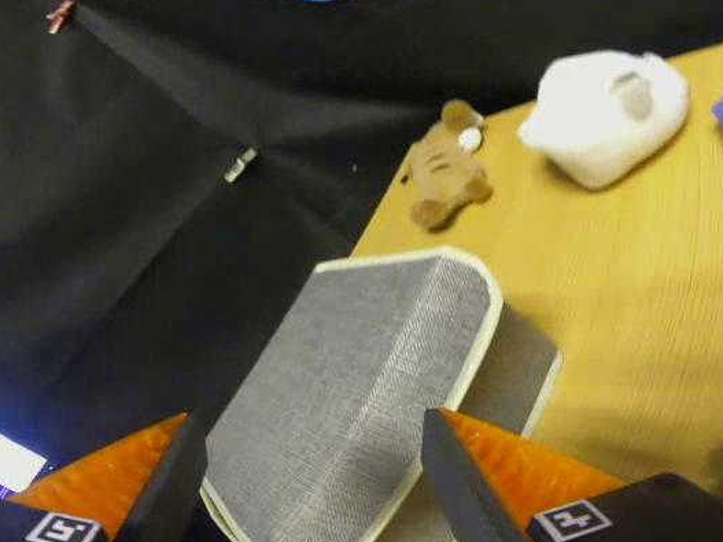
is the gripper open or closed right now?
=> it's open
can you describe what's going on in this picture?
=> a gripper with orange pads is reaching toward a grey fabric box with cream trim on a light wooden table. a brown plush toy and a white soft-looking object sit further back on the table. black cloth hangs behind it all, and the view is tilted.
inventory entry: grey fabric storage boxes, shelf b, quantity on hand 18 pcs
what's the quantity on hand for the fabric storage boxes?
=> 18 pcs
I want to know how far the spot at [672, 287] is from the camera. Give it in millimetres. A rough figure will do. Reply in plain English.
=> From the lens, the spot at [672, 287] is about 328 mm away.
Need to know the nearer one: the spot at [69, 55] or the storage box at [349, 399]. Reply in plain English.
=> Between the spot at [69, 55] and the storage box at [349, 399], the one that comes first in depth is the storage box at [349, 399].
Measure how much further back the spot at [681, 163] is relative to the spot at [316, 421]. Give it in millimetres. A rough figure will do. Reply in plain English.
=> Relative to the camera, the spot at [681, 163] is deeper than the spot at [316, 421] by 90 mm.
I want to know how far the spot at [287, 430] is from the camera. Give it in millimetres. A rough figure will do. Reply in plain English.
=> The spot at [287, 430] sits 308 mm from the camera.
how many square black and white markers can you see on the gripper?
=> there are two of them.
